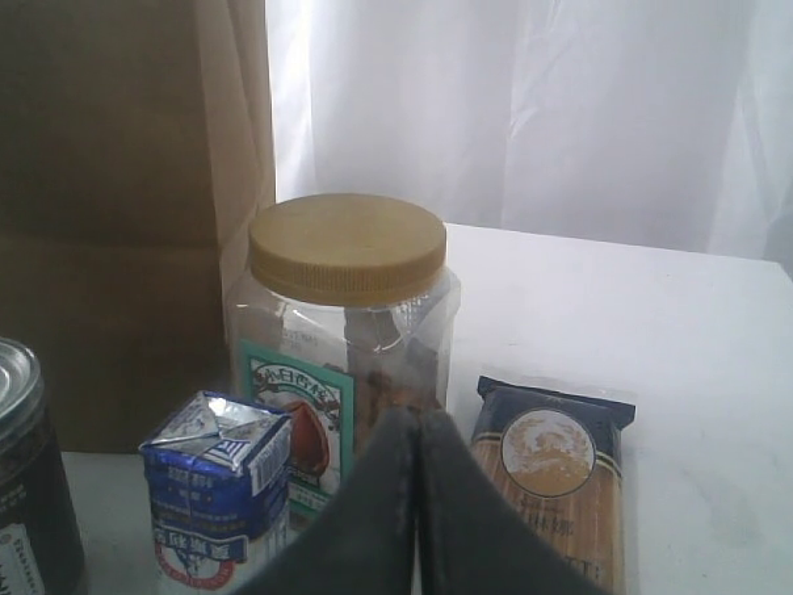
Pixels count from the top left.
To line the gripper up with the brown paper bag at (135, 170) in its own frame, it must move 1.8 cm up.
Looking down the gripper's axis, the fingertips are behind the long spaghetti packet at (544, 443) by 21.8 cm.
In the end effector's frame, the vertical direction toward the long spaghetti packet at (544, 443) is down.
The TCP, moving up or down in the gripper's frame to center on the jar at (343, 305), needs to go 3.1 cm down.
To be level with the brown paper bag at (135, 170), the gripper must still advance 20.0 cm.
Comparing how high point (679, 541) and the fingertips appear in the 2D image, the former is lower.
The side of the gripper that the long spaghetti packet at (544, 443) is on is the right.
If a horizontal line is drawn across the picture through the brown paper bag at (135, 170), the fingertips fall below it.
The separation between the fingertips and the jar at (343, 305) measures 16.0 cm.
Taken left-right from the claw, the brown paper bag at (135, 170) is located 12.5 cm to the left.
